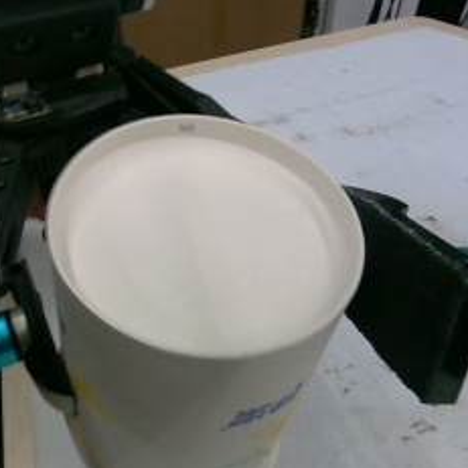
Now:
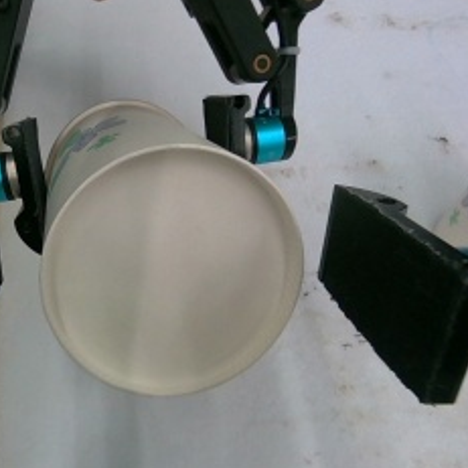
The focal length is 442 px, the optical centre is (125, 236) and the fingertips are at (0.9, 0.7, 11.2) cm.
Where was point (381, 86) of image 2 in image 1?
[359, 184]
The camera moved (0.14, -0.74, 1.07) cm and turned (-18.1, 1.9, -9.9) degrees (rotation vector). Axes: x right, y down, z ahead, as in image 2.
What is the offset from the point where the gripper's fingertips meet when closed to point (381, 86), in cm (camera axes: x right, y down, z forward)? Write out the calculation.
Match in image 1: (359, 184)
Lens distortion: small
Without the rotation = (359, 184) rotated by (18.1, -1.9, 9.9) degrees = (376, 79)
Shift in y = 79 - 86 = -7 px, too small to triangulate
Depth by eye ≈ 28.5 cm
Right of the camera ≈ 16.7 cm
Down from the camera ≈ -9.8 cm
Offset = (right, down, depth) - fingertips = (16.7, -9.8, 28.5) - (0.9, 0.7, 11.2) = (15.8, -10.5, 17.3) cm
Would closing now pinch that exact spot? no
